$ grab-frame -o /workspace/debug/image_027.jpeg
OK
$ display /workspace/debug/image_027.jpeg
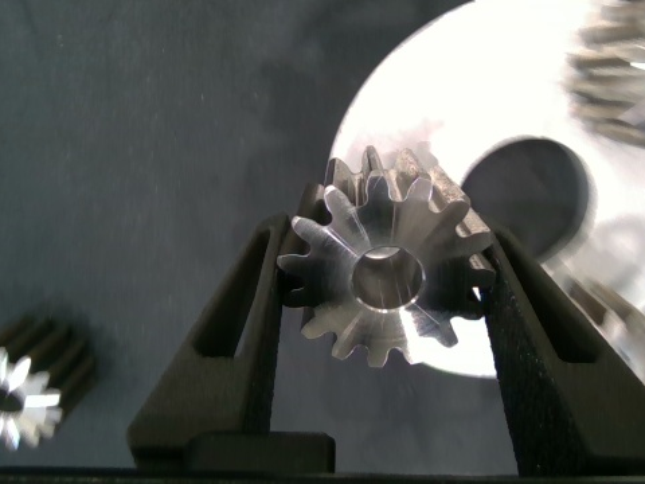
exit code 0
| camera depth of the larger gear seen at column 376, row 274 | 108 mm |
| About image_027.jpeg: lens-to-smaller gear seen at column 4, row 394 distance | 172 mm |
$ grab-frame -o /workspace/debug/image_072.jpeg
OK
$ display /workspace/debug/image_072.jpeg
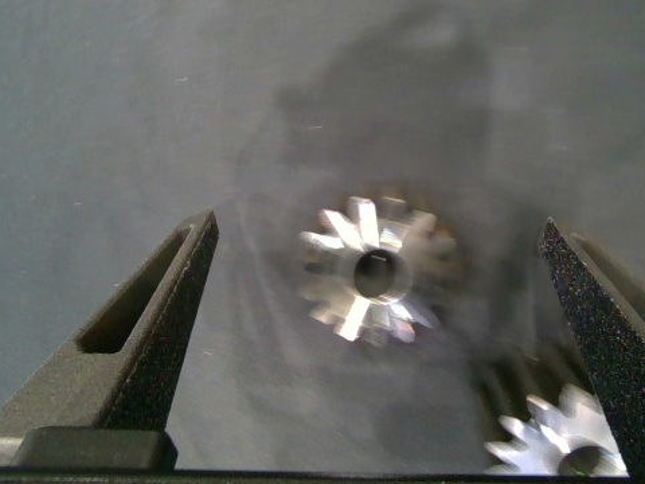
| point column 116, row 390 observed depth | 71 mm |
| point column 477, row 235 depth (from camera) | 139 mm |
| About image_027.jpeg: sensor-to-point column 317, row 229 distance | 99 mm |
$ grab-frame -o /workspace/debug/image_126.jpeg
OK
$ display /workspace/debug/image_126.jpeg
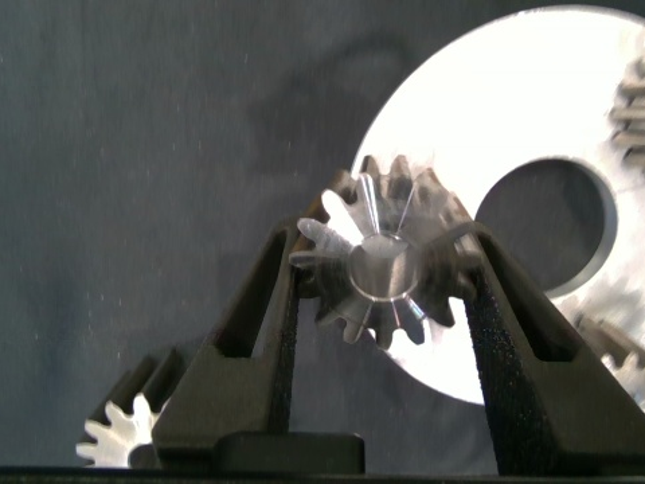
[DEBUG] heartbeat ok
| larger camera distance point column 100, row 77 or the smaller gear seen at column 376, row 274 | point column 100, row 77 |
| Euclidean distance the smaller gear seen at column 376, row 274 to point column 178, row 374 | 106 mm |
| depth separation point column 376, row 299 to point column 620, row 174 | 42 mm |
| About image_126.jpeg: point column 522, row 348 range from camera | 78 mm |
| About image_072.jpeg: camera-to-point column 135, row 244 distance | 153 mm |
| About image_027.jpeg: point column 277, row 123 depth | 154 mm |
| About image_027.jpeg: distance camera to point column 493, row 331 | 98 mm |
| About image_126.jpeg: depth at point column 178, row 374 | 168 mm |
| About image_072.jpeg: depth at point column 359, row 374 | 158 mm |
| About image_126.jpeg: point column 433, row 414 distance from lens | 177 mm |
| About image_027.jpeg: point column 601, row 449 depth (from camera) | 61 mm |
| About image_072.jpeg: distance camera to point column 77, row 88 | 141 mm |
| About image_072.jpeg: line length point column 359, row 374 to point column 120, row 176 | 107 mm |
